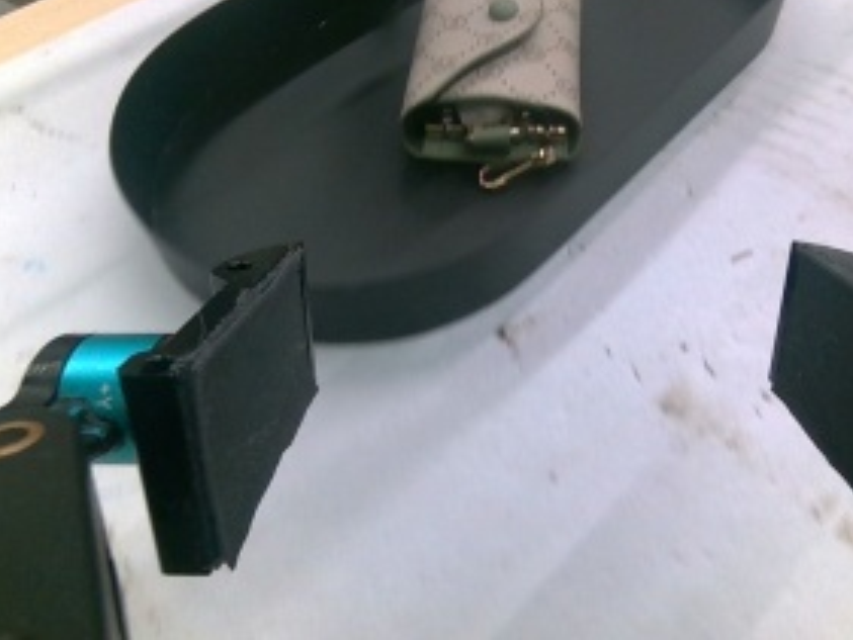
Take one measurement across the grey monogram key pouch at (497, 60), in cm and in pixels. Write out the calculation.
Real size ≈ 5.8 cm
Edges: (416, 43), (579, 77)
Size in the image = √((579 - 416)² + (77 - 43)²) = 167 px
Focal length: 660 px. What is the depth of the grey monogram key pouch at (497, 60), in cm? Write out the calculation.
Depth = focal length × real size / size in the image = 660 × 5.8 / 167 = 22.9 cm
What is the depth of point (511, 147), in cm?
22.4
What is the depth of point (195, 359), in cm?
7.0
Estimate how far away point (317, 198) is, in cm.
22.5
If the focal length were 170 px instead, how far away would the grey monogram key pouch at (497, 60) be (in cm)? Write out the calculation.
Depth = focal length × real size / size in the image = 170 × 5.8 / 167 = 5.9 cm
